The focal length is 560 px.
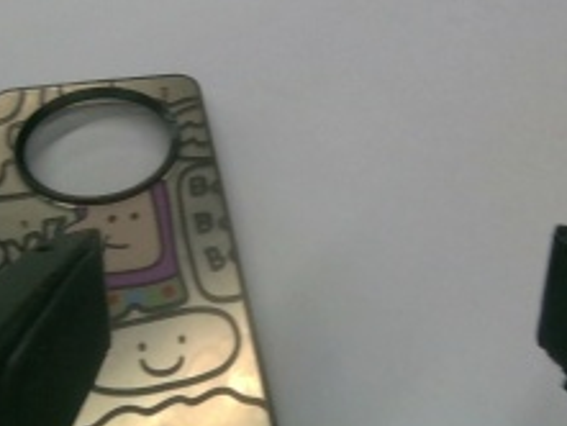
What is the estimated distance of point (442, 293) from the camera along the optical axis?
0.602 feet

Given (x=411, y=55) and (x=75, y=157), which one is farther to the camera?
(x=411, y=55)

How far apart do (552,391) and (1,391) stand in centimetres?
15.7

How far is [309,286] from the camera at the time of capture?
0.18 meters

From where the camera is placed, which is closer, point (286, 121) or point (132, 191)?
point (132, 191)

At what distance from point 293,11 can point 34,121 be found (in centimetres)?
13.7

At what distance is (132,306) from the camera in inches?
6.20

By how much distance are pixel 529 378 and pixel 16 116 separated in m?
0.19

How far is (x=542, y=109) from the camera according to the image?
0.24 meters

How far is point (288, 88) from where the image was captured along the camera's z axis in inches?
9.40

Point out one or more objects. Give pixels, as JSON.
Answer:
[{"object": "flat door hanger", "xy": [124, 298]}]

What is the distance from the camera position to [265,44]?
10.06 inches

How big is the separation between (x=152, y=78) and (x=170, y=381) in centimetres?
12.4

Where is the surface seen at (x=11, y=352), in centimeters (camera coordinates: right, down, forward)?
(-3.2, 1.7, 6.5)

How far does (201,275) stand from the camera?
0.544 feet

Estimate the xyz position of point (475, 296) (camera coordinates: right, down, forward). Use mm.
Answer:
(63, 27, 184)

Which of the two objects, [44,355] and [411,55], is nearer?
[44,355]

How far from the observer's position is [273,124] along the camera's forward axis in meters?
0.23
